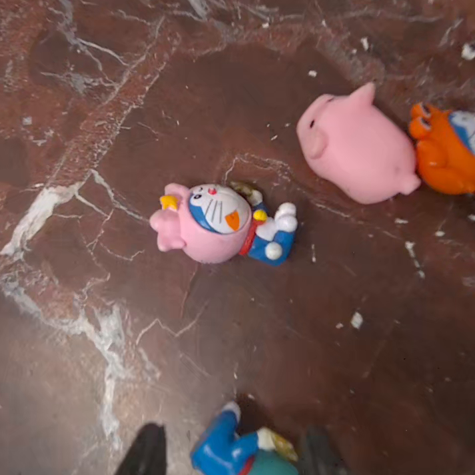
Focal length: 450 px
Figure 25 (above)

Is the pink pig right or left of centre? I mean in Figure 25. Right.
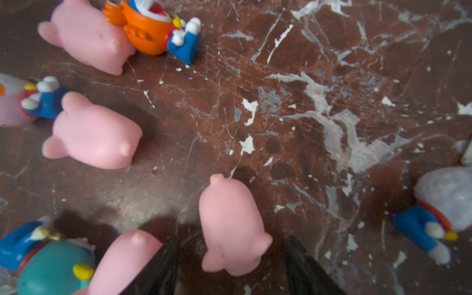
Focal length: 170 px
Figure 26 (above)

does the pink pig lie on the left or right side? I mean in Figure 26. Left.
